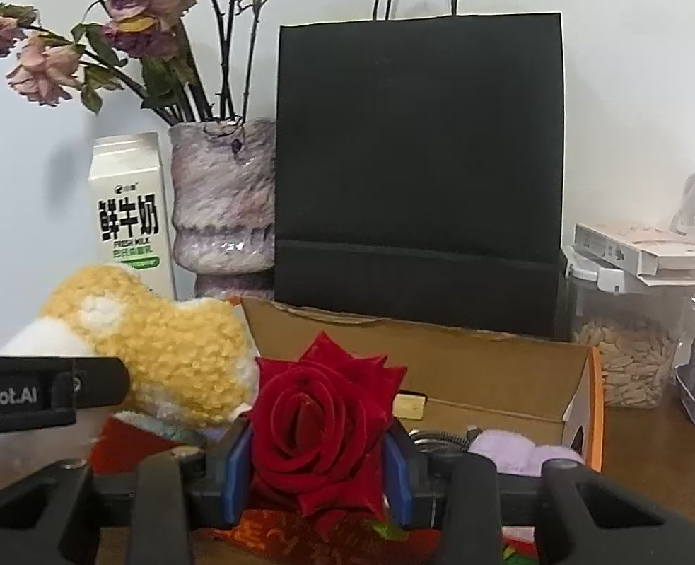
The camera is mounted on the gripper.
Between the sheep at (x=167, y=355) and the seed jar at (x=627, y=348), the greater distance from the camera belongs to the seed jar.
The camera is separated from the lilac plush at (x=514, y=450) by 22.7 centimetres.
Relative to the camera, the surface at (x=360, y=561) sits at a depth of 22.2 centimetres.
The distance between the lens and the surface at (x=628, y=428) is 37.8 centimetres.
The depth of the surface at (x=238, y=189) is 47.1 centimetres.
